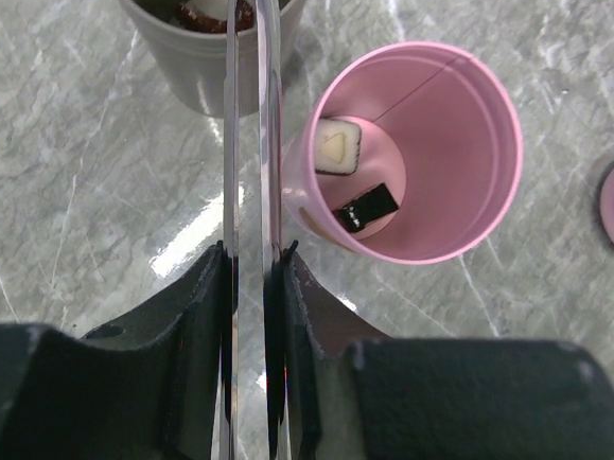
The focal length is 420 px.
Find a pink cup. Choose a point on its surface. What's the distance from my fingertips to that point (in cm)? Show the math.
Where the fingertips would meet: pixel (256, 257), depth ≈ 14.9 cm
Pink cup: pixel (466, 195), depth ≈ 23.7 cm
Forward = object depth − fingertip depth = 23.7 − 14.9 = 8.8 cm
Right of the fingertips ≈ 11.6 cm
Down from the fingertips ≈ -2.5 cm
Distance = √(forward² + right² + down²) = √(8.8² + 11.6² + (-2.5)²) = 14.8 cm
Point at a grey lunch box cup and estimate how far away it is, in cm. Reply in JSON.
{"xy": [169, 40], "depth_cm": 20.3}
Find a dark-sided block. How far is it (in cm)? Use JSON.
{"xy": [365, 207], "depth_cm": 30.4}
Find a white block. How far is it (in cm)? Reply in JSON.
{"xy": [338, 147], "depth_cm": 31.9}
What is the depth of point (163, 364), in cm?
6.5
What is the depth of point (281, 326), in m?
0.12
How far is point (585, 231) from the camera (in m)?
0.36
